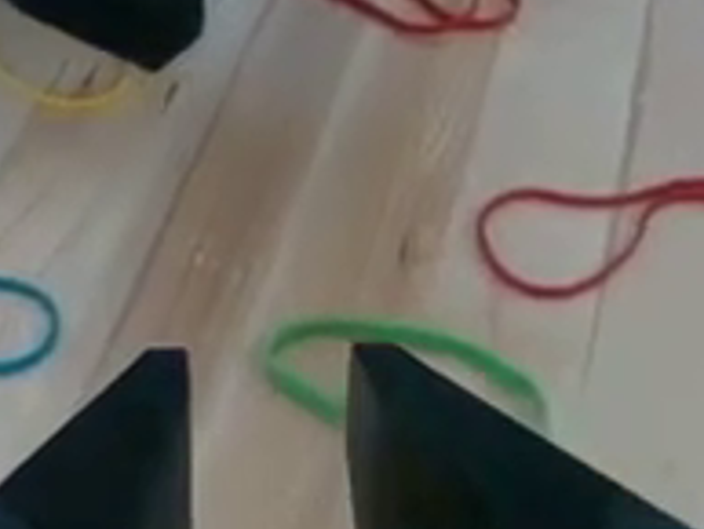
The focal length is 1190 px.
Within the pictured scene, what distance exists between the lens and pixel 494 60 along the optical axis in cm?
39.8

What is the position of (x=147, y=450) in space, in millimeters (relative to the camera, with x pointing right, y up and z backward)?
(-14, -13, -82)

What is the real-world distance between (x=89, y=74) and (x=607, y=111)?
166 mm

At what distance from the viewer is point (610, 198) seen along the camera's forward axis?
1.195 feet

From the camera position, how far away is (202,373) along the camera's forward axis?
31.1 cm

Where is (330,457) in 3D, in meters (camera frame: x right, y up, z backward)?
(-0.007, -0.048, -0.301)

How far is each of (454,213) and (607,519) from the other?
11.05 inches

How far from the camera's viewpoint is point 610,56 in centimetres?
40.6

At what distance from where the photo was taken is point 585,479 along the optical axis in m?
0.08

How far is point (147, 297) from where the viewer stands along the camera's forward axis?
32.3 centimetres

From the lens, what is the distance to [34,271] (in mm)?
323

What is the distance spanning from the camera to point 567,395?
0.32m

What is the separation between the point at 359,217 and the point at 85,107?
9.3 centimetres

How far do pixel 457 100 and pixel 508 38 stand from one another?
0.04 metres

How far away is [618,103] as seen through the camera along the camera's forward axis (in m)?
0.39

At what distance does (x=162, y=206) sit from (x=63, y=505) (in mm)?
275

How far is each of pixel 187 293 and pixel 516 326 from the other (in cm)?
9.0

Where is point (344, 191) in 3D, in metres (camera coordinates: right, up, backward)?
(-0.003, 0.022, -0.355)
